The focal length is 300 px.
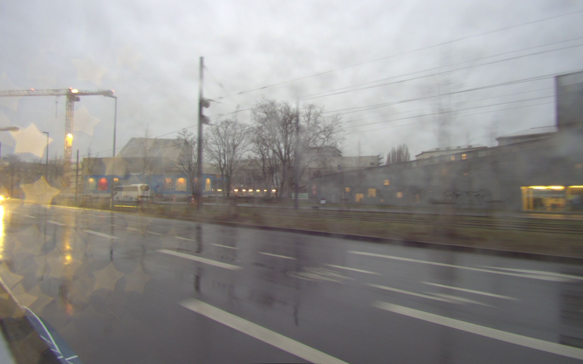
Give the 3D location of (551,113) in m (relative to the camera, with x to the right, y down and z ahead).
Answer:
(26.39, -6.52, 30.22)

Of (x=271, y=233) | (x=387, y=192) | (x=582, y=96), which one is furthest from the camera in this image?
(x=387, y=192)

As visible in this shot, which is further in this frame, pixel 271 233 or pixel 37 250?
pixel 271 233

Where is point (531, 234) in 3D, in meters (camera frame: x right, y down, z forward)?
(8.45, 1.78, 10.46)

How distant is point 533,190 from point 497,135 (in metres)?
19.6

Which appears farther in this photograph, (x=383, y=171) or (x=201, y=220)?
(x=383, y=171)

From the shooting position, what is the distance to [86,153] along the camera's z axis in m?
28.8

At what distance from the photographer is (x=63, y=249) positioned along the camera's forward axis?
8399 mm

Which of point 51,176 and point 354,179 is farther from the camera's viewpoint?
point 354,179

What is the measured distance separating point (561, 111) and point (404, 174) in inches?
660

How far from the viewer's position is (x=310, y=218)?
17.9 m

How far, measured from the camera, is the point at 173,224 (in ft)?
49.9

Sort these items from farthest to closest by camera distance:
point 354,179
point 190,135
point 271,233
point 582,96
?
point 190,135
point 354,179
point 582,96
point 271,233

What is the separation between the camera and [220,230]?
12.9 m

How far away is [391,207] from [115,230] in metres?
36.2

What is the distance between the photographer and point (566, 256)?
6482 mm

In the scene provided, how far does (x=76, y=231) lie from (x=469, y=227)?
16308 mm

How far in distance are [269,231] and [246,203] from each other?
44.4 metres

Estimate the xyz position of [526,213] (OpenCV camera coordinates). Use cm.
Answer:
(2500, 333, 3160)

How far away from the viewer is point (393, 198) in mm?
41706

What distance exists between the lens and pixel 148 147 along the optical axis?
21727 millimetres

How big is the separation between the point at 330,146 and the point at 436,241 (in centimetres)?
5745

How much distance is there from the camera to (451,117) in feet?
30.0
